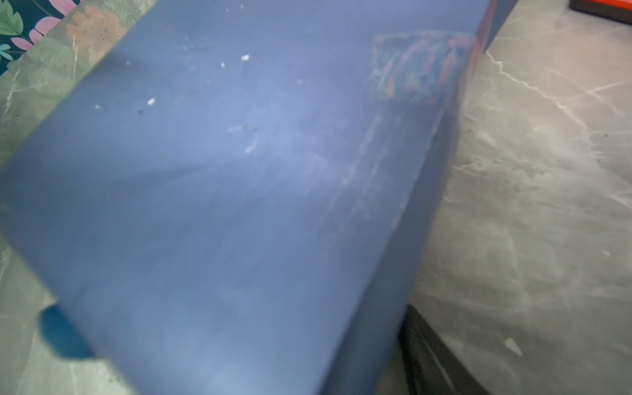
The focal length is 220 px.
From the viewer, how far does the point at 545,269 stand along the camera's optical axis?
94mm

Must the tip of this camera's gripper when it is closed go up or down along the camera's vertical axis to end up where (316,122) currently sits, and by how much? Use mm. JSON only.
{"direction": "up", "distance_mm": 65}

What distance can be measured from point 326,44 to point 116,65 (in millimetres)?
80

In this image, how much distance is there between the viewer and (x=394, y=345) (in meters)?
0.095

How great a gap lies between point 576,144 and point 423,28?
11.3 centimetres

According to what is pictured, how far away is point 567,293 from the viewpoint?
8.9 centimetres

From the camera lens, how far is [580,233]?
95 mm

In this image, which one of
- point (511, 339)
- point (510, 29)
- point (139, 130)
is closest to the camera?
point (139, 130)

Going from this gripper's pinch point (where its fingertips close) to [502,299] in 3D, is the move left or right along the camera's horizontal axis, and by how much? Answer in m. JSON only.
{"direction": "right", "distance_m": 0.073}

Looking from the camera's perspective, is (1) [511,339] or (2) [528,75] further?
(2) [528,75]

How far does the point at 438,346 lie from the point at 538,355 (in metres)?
0.049

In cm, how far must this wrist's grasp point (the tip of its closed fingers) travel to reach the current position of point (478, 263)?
7.0

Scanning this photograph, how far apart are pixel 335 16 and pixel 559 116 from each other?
5.09 inches

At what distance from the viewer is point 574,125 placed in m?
0.112

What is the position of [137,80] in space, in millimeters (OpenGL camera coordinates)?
(-66, 35, -75)

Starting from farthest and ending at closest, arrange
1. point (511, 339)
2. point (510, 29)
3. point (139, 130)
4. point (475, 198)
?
point (510, 29)
point (475, 198)
point (511, 339)
point (139, 130)

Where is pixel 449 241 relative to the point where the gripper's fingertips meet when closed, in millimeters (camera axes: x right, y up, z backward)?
(58, 28, -12)

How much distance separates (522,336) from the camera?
0.087 meters

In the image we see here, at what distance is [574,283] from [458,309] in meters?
0.046

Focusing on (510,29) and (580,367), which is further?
(510,29)

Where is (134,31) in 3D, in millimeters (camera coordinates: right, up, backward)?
(-79, 60, -88)

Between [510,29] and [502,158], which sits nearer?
[502,158]

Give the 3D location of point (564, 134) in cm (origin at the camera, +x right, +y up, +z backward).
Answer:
(11.8, 2.7, -11.2)

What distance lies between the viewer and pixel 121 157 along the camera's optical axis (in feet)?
0.203

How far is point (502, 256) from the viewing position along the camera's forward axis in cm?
9.9

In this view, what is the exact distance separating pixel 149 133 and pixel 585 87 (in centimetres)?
20.0

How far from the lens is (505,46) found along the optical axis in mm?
139
